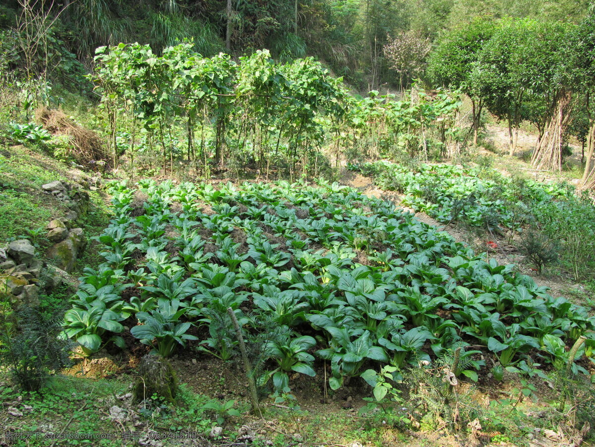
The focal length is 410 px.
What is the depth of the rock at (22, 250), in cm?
317.8
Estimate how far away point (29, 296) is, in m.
2.771
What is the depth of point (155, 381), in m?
2.201
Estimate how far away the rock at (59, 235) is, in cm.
385.9
